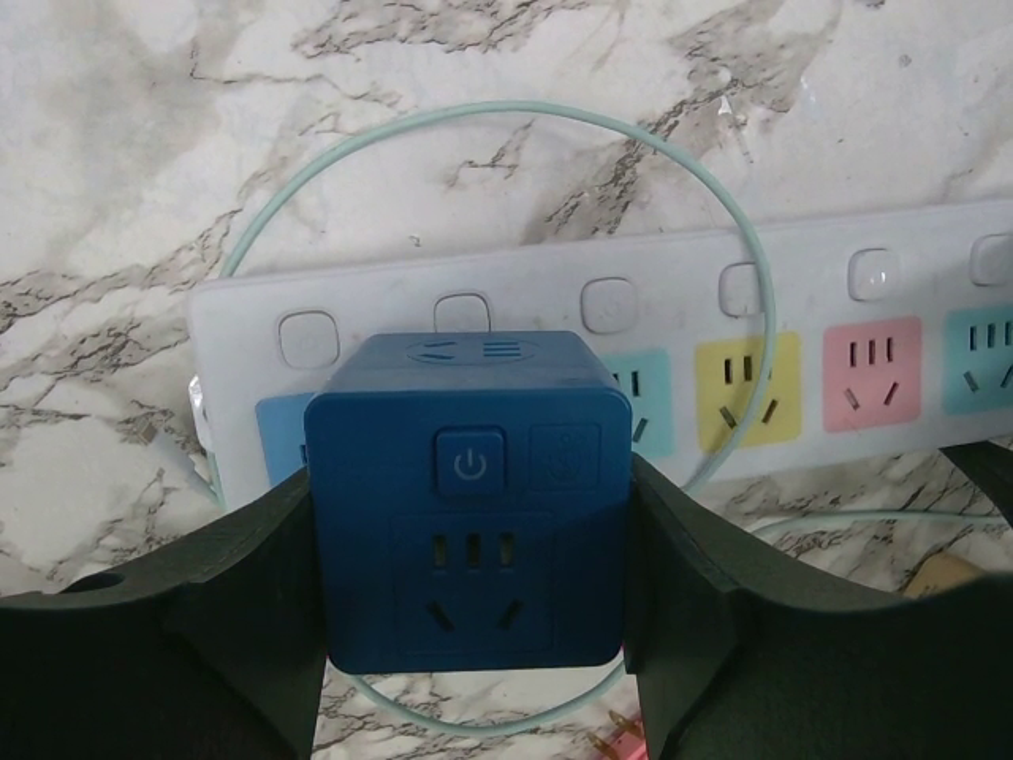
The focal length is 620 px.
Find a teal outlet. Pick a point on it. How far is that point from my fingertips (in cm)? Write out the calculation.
Where the fingertips would meet: at (483, 466), depth ≈ 14.9 cm
Teal outlet: at (975, 333), depth ≈ 19.9 cm
Forward = object depth − fingertip depth = 19.9 − 14.9 = 5.0 cm
Right of the fingertips ≈ 15.8 cm
Down from the fingertips ≈ -3.6 cm
Straight-line distance = √(forward² + right² + down²) = √(5.0² + 15.8² + (-3.6)²) = 17.0 cm
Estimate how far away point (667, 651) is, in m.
0.099
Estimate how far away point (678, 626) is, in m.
0.093
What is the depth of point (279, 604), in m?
0.097
